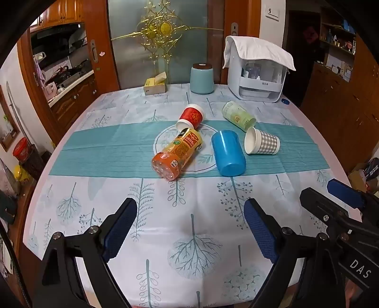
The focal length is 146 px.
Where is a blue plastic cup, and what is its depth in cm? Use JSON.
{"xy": [229, 154], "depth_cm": 30.4}
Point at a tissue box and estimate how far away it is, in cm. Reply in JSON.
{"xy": [155, 86], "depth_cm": 59.6}
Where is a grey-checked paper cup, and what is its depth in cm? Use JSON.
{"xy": [262, 141], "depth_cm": 32.8}
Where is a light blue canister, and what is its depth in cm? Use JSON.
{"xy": [202, 78], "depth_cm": 55.8}
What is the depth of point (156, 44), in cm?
56.6
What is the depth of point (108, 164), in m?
0.356
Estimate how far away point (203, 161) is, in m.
0.360
